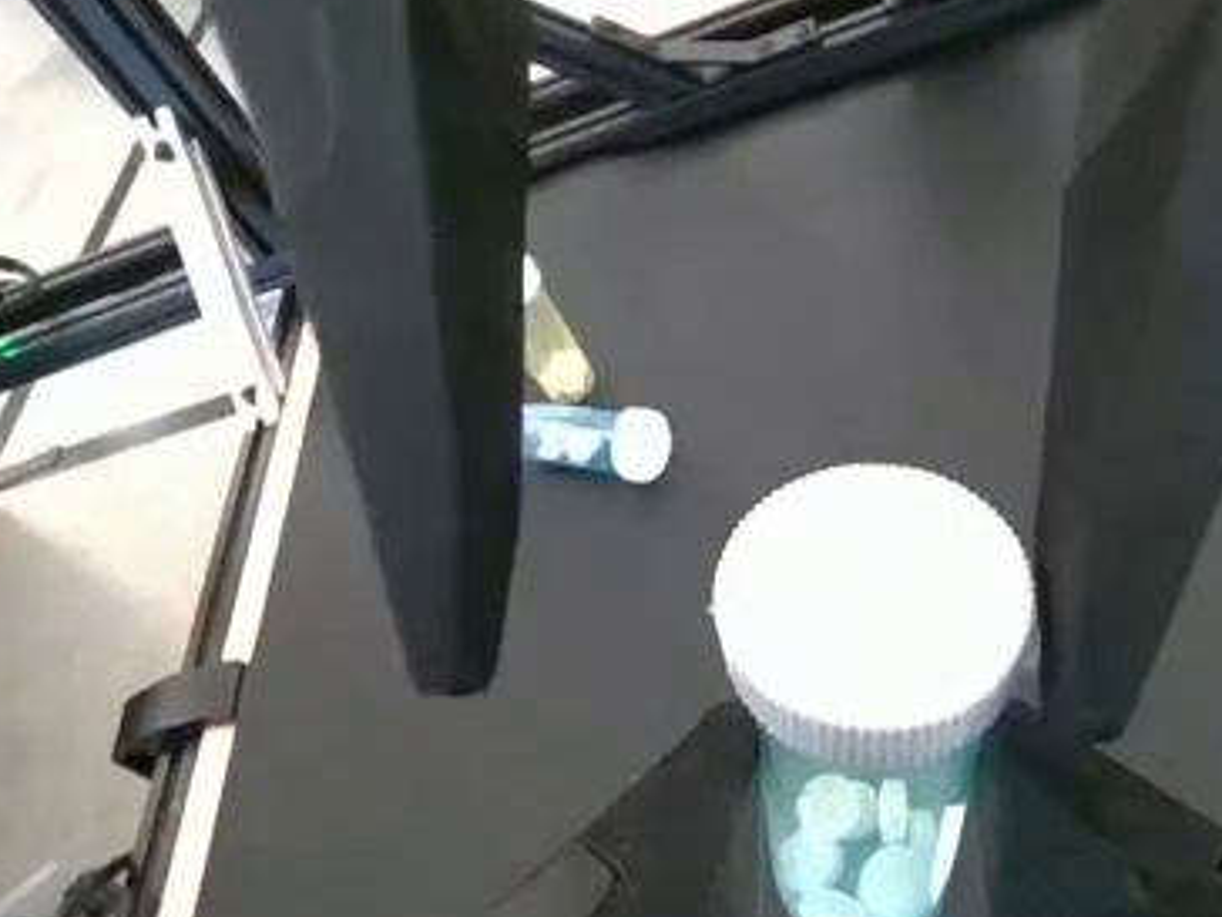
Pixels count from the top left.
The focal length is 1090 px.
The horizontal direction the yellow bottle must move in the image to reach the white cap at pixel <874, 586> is right.
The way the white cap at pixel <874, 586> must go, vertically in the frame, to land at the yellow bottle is up.
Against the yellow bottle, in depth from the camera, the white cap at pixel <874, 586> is closer.
